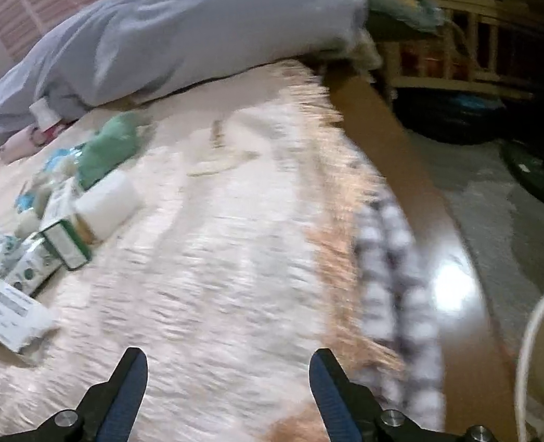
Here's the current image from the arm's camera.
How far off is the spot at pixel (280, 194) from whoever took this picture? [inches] Roughly 9.5 inches.
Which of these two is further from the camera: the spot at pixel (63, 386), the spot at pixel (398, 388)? The spot at pixel (63, 386).
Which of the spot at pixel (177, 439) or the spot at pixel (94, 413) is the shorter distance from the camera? The spot at pixel (94, 413).
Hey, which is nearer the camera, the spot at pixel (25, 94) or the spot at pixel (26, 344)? The spot at pixel (26, 344).
